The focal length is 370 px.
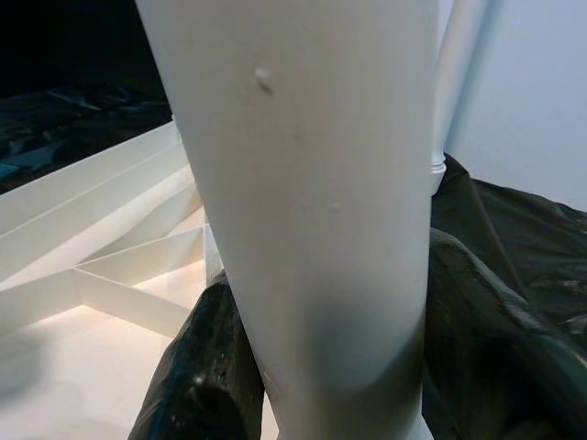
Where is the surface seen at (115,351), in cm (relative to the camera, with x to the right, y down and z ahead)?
(-11.9, 9.0, 24.7)

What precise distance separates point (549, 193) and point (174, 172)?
0.524 metres

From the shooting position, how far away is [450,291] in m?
0.062

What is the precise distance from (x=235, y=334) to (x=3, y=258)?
0.298 meters

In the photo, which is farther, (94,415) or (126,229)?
(126,229)

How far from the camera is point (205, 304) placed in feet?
0.227

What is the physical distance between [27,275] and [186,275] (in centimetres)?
11.5

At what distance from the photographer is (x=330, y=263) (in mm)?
54

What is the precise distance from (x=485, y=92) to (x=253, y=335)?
0.579 meters

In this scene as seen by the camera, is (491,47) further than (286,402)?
Yes

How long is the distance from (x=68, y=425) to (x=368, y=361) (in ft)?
0.702

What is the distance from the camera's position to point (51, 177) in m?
0.367

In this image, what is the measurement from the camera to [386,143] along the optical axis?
0.052 meters

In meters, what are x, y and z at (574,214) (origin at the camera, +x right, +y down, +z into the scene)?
(0.391, -0.002, 0.515)

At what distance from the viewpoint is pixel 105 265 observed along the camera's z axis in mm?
293

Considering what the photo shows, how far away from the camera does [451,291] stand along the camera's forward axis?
6.2cm

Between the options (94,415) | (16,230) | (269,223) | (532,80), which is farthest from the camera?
(532,80)

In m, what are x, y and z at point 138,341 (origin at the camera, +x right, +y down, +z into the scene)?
(-0.108, 0.088, 0.260)

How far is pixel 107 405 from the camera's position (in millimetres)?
216

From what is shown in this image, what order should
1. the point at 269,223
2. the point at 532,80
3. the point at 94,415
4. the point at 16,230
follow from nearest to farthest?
1. the point at 269,223
2. the point at 94,415
3. the point at 16,230
4. the point at 532,80

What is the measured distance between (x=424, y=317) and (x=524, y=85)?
568 mm

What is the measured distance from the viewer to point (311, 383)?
0.209 feet
